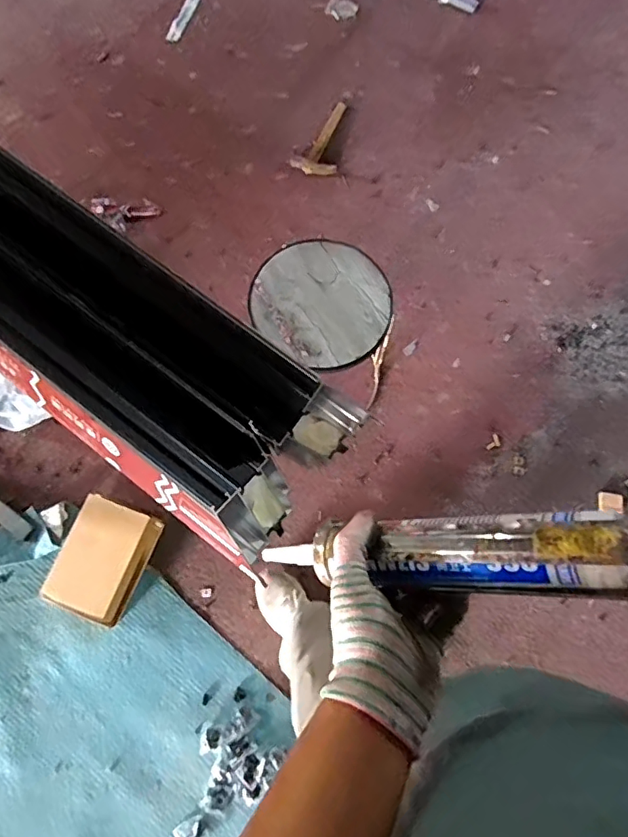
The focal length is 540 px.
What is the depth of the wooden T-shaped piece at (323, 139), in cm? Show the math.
Edge pixels: (346, 104), (291, 167)
True span: about 25.9 cm
Span in pixels = sqrt((346 - 291)^2 + (167 - 104)^2) = 84 px
Depth = focal length * true span / span in pixels = 540 * 25.9 / 84 = 166.5 cm
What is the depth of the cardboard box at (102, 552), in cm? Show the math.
Edge pixels: (129, 507), (76, 614)
True span: about 29.2 cm
Span in pixels = sqrt((129 - 76)^2 + (614 - 507)^2) = 119 px
Depth = focal length * true span / span in pixels = 540 * 29.2 / 119 = 132.5 cm
